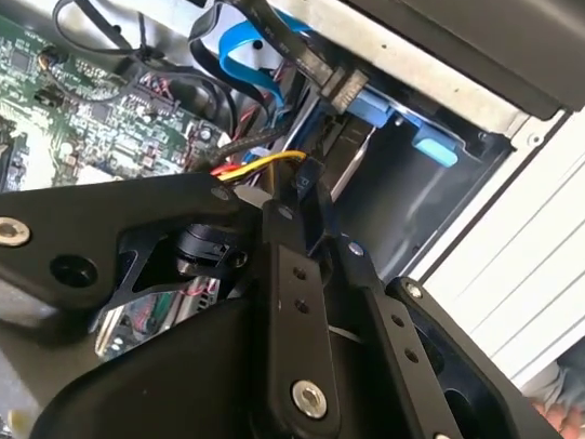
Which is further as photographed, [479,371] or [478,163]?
[478,163]

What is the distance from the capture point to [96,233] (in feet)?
0.25

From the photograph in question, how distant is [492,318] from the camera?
1.354 feet

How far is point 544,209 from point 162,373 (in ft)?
1.21

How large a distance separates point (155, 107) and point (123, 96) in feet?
0.07

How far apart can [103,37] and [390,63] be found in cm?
22.6

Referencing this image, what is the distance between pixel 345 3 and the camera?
0.13 meters

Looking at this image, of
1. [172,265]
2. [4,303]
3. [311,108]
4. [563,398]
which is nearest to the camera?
[4,303]

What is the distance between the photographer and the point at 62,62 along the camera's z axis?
0.897 ft

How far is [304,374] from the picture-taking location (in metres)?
0.07

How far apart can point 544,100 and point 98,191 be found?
0.449 ft

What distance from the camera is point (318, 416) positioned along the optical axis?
6.4 centimetres

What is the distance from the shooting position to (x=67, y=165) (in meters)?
0.31

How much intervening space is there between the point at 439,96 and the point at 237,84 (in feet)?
0.30

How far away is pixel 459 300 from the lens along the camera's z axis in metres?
0.40

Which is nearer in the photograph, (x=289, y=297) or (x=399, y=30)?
(x=289, y=297)

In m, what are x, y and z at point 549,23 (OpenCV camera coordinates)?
(0.078, -0.060, 0.129)

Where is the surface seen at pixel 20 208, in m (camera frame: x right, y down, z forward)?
(-0.048, -0.002, 0.073)

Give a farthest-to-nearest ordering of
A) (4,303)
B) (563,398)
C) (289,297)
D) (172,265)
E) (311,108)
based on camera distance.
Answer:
(563,398), (311,108), (172,265), (289,297), (4,303)

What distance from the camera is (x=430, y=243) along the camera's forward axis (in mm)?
177

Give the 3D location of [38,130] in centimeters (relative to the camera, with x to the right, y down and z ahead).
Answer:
(-18.4, -6.5, 30.0)

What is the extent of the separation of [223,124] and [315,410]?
0.851 ft

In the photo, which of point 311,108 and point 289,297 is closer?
point 289,297
